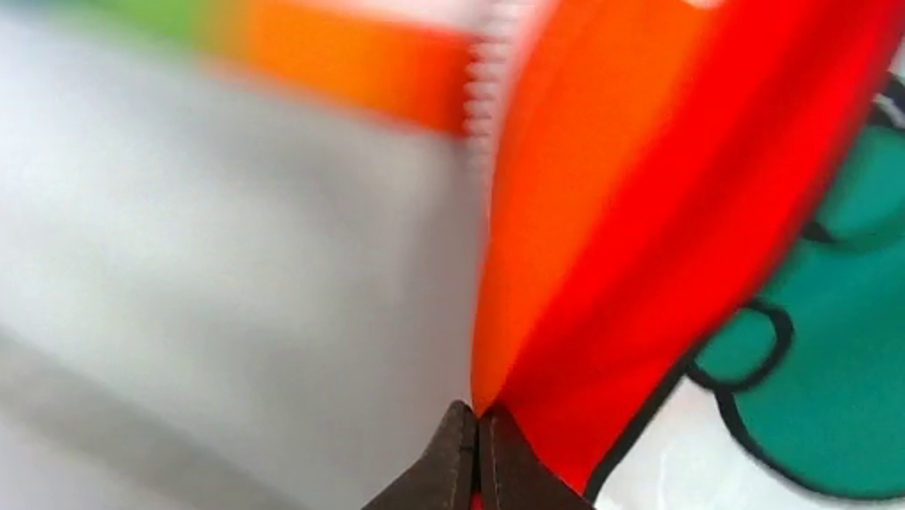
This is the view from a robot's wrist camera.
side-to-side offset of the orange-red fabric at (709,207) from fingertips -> Right by 5.1 centimeters
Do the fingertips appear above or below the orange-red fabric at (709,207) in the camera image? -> Below
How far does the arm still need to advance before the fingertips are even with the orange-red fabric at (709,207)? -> 3.5 centimeters
